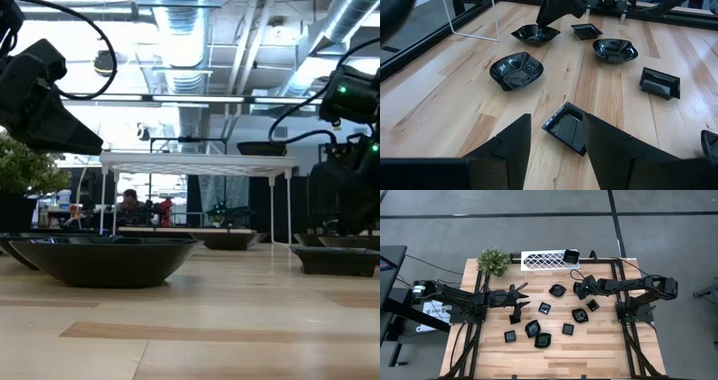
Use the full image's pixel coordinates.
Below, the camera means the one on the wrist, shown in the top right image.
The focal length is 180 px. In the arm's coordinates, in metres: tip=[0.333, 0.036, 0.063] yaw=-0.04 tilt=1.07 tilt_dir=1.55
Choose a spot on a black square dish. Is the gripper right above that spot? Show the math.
Black square dish: at (566, 126)
Spot straight below the gripper: (555, 180)
Gap right in the picture: about 0.018 m
Gap up in the picture: about 0.068 m
Picture right, in the arm's axes = (cos(yaw), sin(yaw)) = (cos(-0.04), sin(-0.04)) = (0.999, -0.040)
Picture up, in the arm's axes = (-sin(yaw), cos(yaw)) = (0.040, 0.999)
Move = gap right * picture right + gap up * picture up = 0.018 * (0.999, -0.040) + 0.068 * (0.040, 0.999) = (0.021, 0.067) m
Target = tip + move = (0.333, 0.036) + (0.021, 0.067) = (0.354, 0.103) m
Length of the move = sqrt(0.021^2 + 0.067^2) = 0.070 m
Lined up (within 0.02 m)? 0.070 >= 0.02, so no
